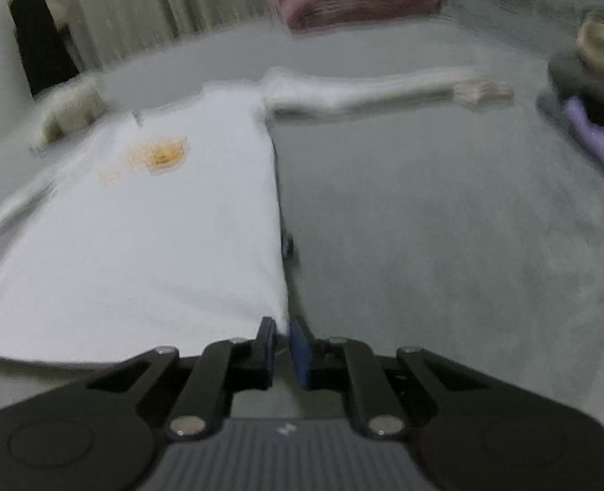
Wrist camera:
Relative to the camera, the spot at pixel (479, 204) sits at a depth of two hundred forty-one millimetres.
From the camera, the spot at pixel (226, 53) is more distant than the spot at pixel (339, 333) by seven hundred twenty-three millimetres.
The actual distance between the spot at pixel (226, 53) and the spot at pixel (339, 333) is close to one thousand nine millimetres.
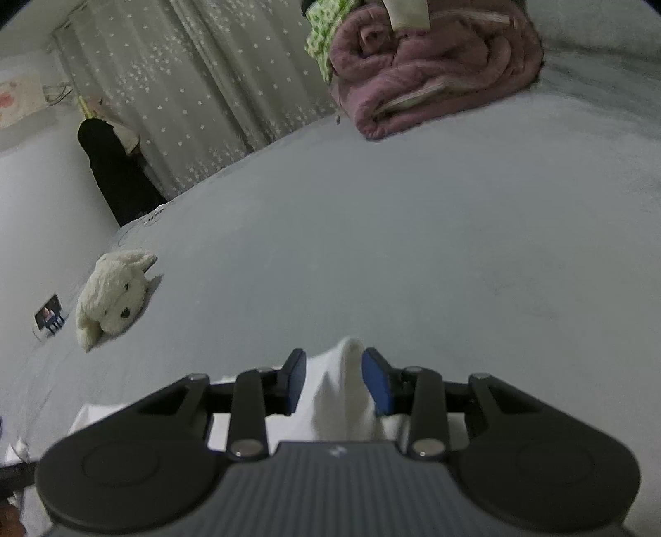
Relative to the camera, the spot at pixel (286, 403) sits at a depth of ninety-one millimetres.
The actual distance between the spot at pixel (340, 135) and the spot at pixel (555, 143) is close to five hundred eighty-four millimetres.
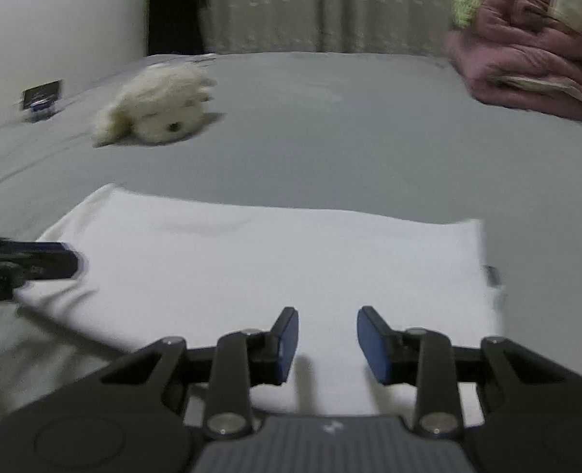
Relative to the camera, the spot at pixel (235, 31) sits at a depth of two thousand two hundred ten millimetres.
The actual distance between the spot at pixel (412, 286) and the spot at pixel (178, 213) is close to two hundred ten millimetres.
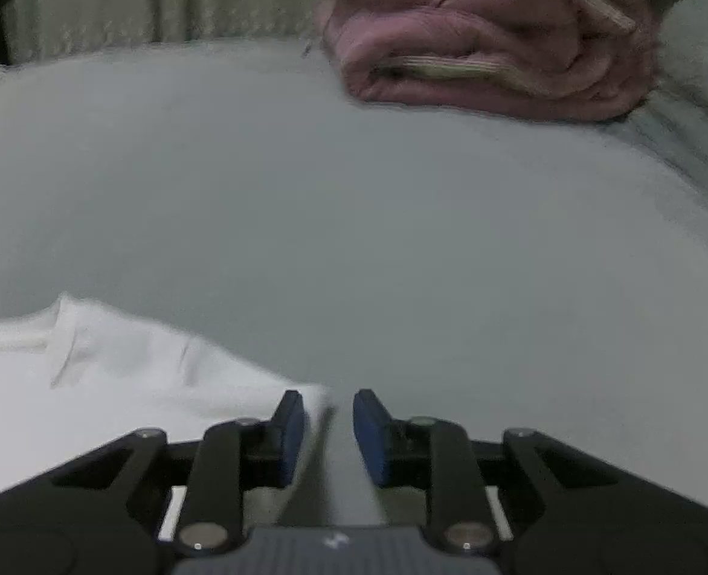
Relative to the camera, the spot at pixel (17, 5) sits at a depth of one thousand four hundred sixty-seven millimetres.
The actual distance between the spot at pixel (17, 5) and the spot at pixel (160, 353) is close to two thousand five hundred fifty-two millimetres.
